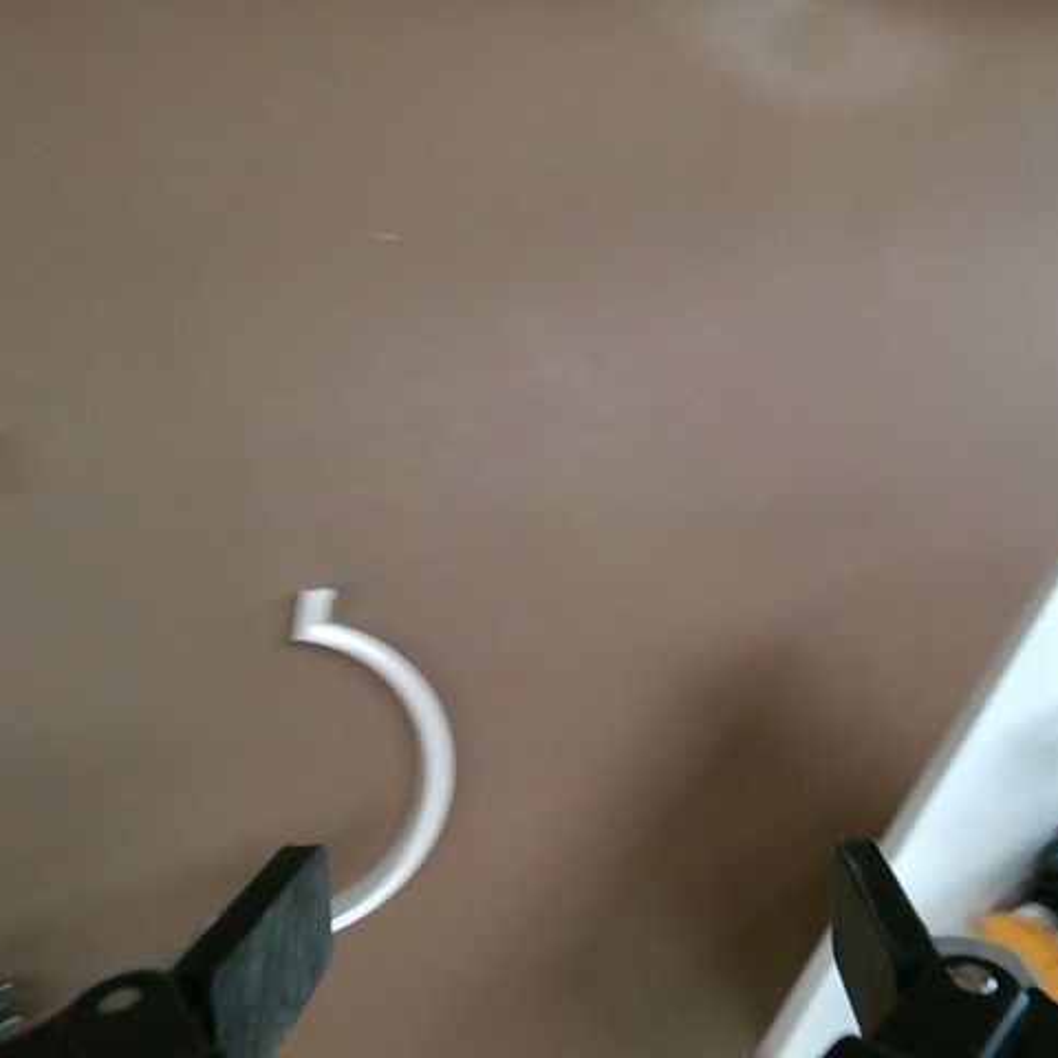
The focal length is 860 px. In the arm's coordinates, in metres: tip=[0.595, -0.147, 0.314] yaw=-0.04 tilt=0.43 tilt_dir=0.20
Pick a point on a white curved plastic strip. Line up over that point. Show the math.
White curved plastic strip: at (415, 843)
Spot straight below the gripper: (382, 665)
Offset right in the image ≈ 0.015 m
Offset up in the image ≈ -0.094 m
Image right, in the arm's axes = (cos(yaw), sin(yaw)) = (cos(-0.04), sin(-0.04)) = (0.999, -0.040)
Image up, in the arm's axes = (-sin(yaw), cos(yaw)) = (0.040, 0.999)
Move = offset right × image right + offset up × image up = 0.015 × (0.999, -0.040) + (-0.094) × (0.040, 0.999) = (0.011, -0.095) m
Target = tip + move = (0.595, -0.147) + (0.011, -0.095) = (0.606, -0.242) m
Length of the move = √(0.011² + (-0.095)²) = 0.096 m
Already lined up (within 0.02 m)? 0.096 ≥ 0.02, so no
